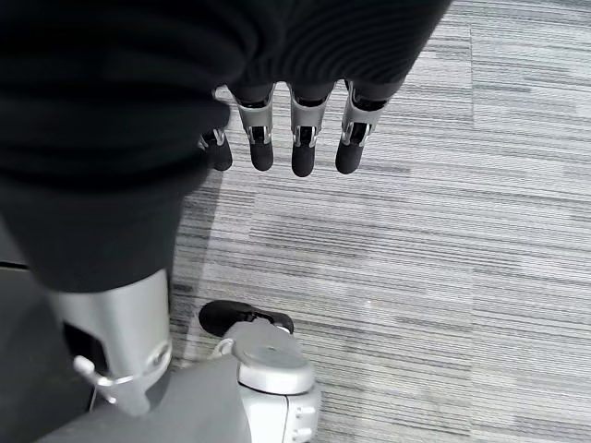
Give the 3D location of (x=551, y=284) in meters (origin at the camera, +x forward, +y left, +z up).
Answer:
(0.545, -0.509, -0.090)

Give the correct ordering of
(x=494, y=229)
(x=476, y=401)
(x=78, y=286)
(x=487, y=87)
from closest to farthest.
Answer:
(x=78, y=286), (x=476, y=401), (x=494, y=229), (x=487, y=87)

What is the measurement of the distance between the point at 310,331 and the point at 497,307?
0.349 m

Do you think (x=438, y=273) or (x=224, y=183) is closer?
(x=438, y=273)

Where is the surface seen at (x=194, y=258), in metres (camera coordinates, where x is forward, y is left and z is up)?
(0.612, 0.181, -0.047)

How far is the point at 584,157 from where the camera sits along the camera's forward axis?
0.597 meters

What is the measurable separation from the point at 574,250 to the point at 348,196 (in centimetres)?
44.0

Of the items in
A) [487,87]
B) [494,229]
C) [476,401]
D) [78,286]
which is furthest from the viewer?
[487,87]

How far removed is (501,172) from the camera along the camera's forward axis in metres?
0.603

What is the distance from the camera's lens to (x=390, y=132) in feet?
2.116

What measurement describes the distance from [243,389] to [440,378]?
43.3 cm

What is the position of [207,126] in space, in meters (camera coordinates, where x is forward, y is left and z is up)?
(0.069, 0.017, 0.026)

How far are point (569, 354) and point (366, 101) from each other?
0.681m

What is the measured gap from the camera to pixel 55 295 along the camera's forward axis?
0.211 ft

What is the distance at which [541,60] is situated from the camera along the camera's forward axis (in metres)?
0.657

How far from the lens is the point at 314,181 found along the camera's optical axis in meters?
0.632

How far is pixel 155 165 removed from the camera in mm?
61

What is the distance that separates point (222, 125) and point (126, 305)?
0.051 meters

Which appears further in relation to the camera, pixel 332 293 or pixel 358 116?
pixel 332 293

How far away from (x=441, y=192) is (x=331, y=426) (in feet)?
1.636

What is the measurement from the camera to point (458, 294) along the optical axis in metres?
0.553

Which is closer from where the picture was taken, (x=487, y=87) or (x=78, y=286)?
(x=78, y=286)

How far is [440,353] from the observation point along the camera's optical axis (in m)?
0.532
